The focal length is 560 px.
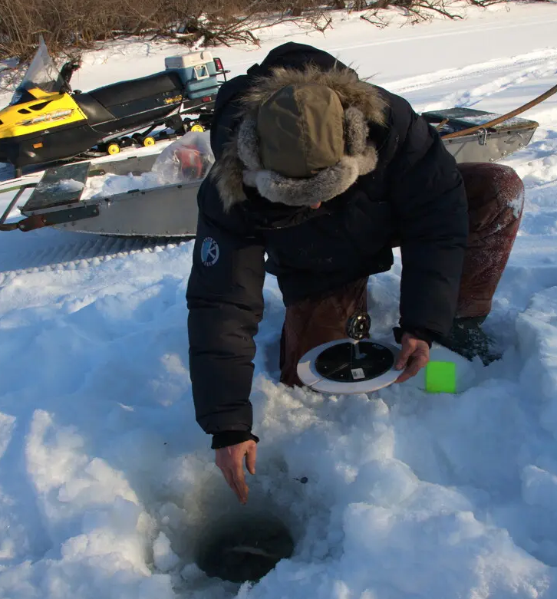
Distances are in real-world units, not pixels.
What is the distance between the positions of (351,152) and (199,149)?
2.72 meters

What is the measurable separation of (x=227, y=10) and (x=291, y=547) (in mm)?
13336

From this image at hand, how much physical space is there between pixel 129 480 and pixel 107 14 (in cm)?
1235

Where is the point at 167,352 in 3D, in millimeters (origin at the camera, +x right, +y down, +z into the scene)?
(-436, 208, 2200)

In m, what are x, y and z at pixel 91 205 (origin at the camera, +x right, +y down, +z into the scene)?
(-1.20, -0.60, 3.56)

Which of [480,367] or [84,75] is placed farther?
[84,75]

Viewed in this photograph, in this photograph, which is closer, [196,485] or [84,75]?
[196,485]

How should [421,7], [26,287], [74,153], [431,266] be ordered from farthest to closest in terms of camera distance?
[421,7]
[74,153]
[26,287]
[431,266]

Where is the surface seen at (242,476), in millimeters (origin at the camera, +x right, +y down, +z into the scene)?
(-97, 481, 1525)

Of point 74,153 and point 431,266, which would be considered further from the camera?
point 74,153

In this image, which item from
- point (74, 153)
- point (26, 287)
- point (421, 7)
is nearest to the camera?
point (26, 287)

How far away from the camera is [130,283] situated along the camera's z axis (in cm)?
323

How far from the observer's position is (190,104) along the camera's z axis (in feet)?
22.7

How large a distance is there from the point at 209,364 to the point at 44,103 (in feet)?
17.9

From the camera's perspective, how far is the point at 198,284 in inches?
65.3

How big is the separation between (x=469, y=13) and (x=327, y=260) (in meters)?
15.3

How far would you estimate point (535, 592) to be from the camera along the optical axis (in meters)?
1.20

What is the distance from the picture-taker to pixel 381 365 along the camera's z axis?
1.81 metres

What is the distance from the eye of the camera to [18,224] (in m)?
3.44

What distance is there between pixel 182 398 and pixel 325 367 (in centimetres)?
54

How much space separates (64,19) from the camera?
11.1 m

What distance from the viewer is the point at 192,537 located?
169 cm

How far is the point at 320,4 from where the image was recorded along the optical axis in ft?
47.1
